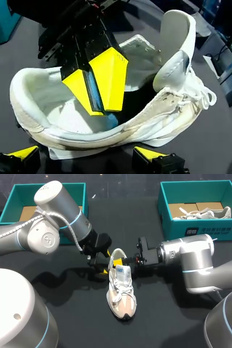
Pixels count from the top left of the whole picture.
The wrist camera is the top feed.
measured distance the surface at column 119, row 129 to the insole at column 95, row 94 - 0.032 m
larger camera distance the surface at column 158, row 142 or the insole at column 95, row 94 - The surface at column 158, row 142
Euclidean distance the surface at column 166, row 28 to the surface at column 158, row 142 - 0.149 m
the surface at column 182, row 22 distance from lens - 0.080 m
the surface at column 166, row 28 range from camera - 0.106 m
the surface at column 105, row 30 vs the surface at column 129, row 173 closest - The surface at column 105, row 30
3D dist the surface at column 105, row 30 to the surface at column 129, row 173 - 0.175 m
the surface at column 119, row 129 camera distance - 0.095 m
